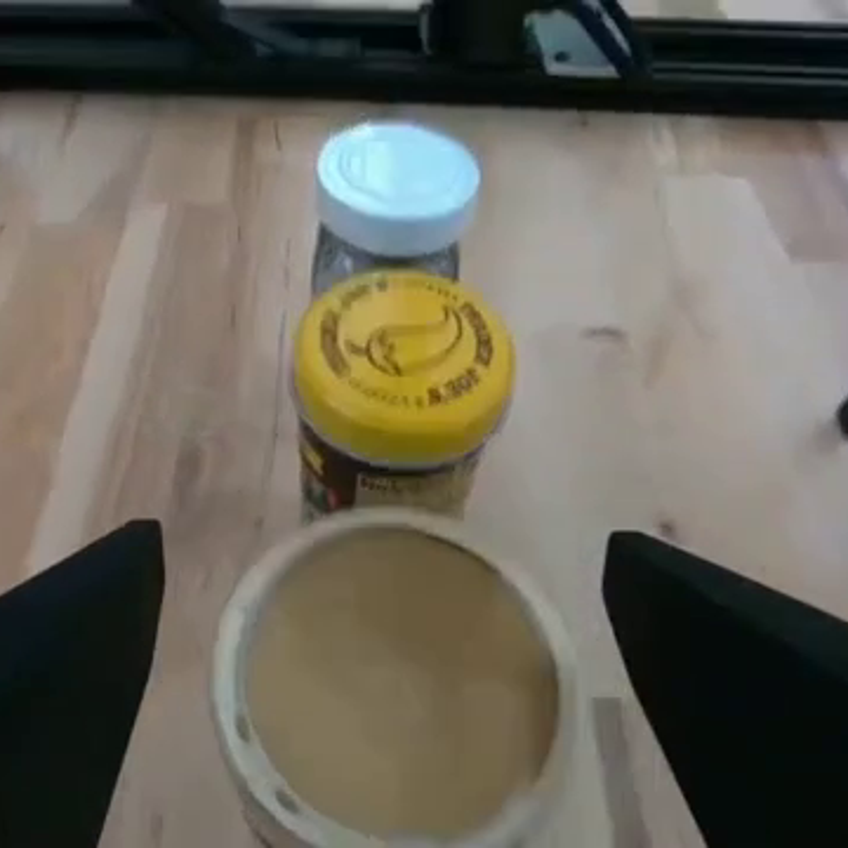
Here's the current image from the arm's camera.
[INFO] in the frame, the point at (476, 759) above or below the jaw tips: below
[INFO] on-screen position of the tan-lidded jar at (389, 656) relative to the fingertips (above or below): below
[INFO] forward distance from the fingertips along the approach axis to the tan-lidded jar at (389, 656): 1.7 cm
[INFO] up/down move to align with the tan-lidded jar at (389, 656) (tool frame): 3.0 cm down
